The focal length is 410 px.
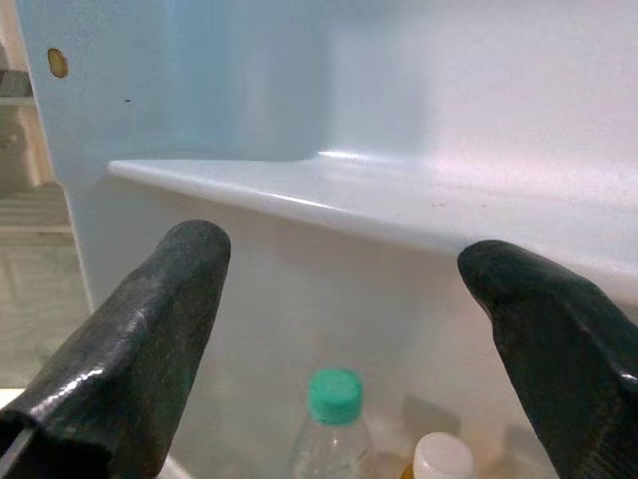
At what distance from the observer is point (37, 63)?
0.212 meters

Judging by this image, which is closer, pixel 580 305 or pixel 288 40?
pixel 580 305

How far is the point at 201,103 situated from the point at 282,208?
0.420 feet

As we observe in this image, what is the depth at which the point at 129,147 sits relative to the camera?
0.239 metres

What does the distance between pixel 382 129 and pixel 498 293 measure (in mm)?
119

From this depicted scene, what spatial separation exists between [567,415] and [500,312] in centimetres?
2.4

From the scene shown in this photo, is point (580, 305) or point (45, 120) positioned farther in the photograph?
point (45, 120)

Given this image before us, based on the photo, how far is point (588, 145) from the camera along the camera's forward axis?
13.8cm

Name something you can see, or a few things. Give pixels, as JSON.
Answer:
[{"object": "green-capped bottle", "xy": [333, 418]}]

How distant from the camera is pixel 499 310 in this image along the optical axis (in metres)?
0.086

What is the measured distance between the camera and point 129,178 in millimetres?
229

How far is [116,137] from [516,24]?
0.695 feet

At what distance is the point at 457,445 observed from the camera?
0.185 meters

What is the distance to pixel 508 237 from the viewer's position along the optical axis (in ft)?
0.357

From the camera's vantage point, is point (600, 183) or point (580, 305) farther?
point (600, 183)

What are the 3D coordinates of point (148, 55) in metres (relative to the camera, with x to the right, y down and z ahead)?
(-0.099, -0.105, 0.236)

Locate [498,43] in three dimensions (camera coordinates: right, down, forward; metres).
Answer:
(0.068, -0.071, 0.148)

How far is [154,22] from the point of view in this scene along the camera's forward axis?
0.766ft
